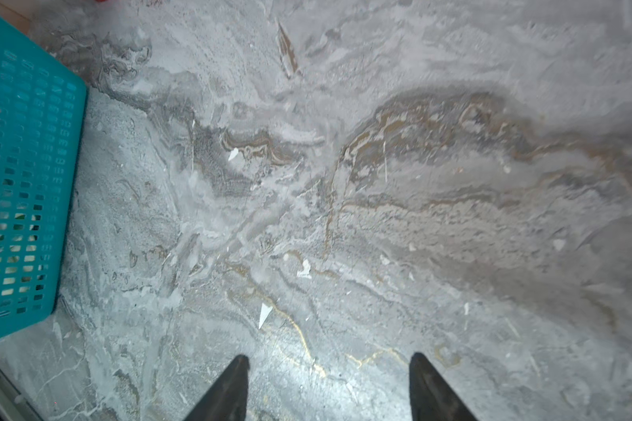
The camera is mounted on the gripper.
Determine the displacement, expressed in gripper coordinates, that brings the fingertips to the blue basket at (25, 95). 311 millimeters to the left, 70 millimeters up and 242 millimeters forward
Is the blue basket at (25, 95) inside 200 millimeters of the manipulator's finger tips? nope
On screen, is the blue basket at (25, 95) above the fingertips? yep
